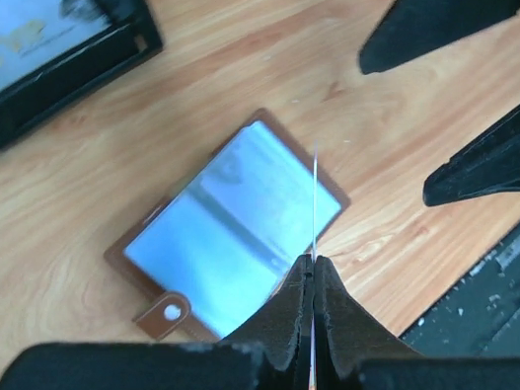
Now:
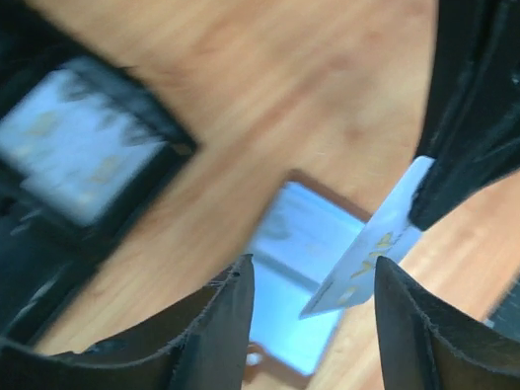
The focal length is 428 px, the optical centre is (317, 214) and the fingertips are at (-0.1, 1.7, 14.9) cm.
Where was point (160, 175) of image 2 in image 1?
[106, 66]
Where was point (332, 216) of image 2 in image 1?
[291, 172]
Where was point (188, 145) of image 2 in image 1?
[147, 41]
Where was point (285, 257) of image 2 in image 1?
[231, 204]
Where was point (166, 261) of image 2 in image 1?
[84, 173]
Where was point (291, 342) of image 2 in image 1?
[218, 302]
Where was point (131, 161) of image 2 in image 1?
[68, 37]
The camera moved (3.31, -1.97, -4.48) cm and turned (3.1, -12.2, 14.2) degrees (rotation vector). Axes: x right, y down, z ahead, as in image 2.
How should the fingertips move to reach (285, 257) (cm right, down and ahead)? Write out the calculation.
Match in image 1: (231, 204)
Lens distortion: small
Corrected for the turn = (231, 204) rotated by (-3.1, 12.2, -14.2) degrees = (325, 237)
Parallax in x = 325 - 285 = 40 px
Pixels from centre = 325 - 317 = 8 px
Depth = (focal length * move right - pixels from centre * move ahead) / parallax = (428 * 3.31 - 8 * (-4.48)) / 40 = (1416.68 - (-35.84)) / 40 = 1452.52 / 40 = 36.3 cm
Right of the camera = (x - centre x) * depth / focal length = (285 - 317) * 36.3 / 428 = -2.7 cm
Down from the camera = (y - centre y) * depth / focal length = (257 - 214) * 36.3 / 428 = 3.6 cm
From the fingertips = (right, down, depth) - fingertips = (-2.7, 3.6, 36.3) - (-0.1, 1.7, 14.9) = (-2.6, 1.9, 21.4) cm
If I closed now, would that point be between the fingertips? no
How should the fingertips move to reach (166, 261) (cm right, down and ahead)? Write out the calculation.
Match in image 1: (84, 173)
Lens distortion: small
Corrected for the turn = (84, 173) rotated by (-3.1, 12.2, -14.2) degrees = (191, 241)
Parallax in x = 191 - 166 = 25 px
Pixels from centre = 191 - 317 = -126 px
Depth = (focal length * move right - pixels from centre * move ahead) / parallax = (428 * 3.31 - (-126) * (-4.48)) / 25 = (1416.68 - 564.48) / 25 = 852.2 / 25 = 34.1 cm
Right of the camera = (x - centre x) * depth / focal length = (166 - 317) * 34.1 / 428 = -12.0 cm
Down from the camera = (y - centre y) * depth / focal length = (261 - 214) * 34.1 / 428 = 3.7 cm
From the fingertips = (right, down, depth) - fingertips = (-12.0, 3.7, 34.1) - (-0.1, 1.7, 14.9) = (-11.9, 2.0, 19.2) cm
If I closed now, would that point be between the fingertips? no
